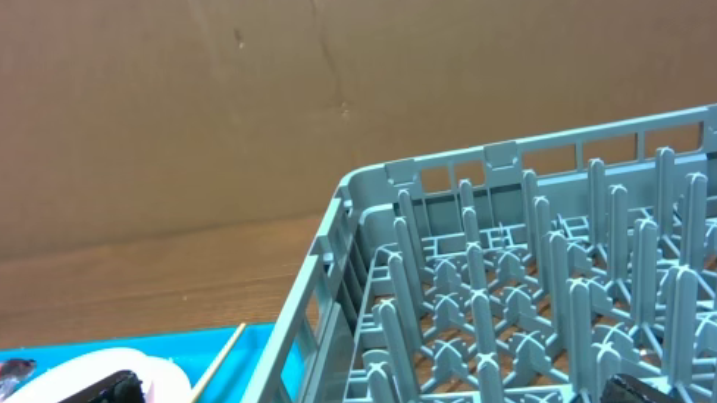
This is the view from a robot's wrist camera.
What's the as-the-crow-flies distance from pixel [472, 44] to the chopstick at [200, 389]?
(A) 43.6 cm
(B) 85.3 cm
(A)
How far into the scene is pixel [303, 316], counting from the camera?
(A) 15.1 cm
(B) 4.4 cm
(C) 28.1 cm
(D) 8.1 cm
(C)
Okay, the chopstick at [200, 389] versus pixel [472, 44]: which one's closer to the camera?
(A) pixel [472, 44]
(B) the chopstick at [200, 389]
(B)
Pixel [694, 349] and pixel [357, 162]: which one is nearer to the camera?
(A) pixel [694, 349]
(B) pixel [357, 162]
(A)
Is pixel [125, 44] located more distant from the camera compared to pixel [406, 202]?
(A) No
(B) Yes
(B)
